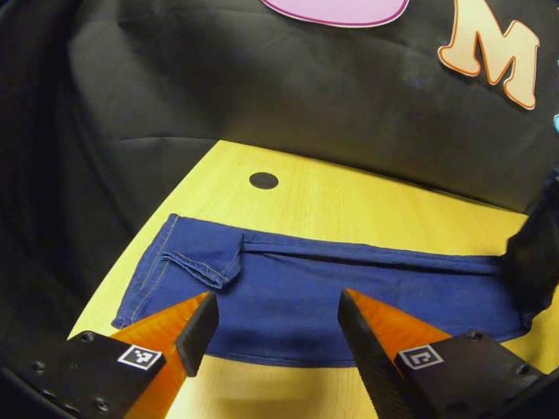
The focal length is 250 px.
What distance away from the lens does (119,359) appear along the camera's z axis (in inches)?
2.39

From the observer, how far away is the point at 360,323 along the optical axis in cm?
10.7

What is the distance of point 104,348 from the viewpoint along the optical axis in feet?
0.212

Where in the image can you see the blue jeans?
(326, 284)

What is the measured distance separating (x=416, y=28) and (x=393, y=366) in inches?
19.35

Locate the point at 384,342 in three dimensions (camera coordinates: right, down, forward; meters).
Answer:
(0.045, 0.066, 0.086)

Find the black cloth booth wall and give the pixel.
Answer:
(218, 76)

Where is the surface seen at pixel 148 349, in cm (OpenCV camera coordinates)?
(-5.4, 6.8, 7.7)

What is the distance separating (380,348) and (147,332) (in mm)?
105

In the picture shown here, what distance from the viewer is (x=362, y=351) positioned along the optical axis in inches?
3.80

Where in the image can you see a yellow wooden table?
(373,207)

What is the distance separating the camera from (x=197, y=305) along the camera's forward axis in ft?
0.419

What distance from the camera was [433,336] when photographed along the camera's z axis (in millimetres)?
81

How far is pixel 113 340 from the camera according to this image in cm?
7.2

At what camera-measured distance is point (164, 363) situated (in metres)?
0.071
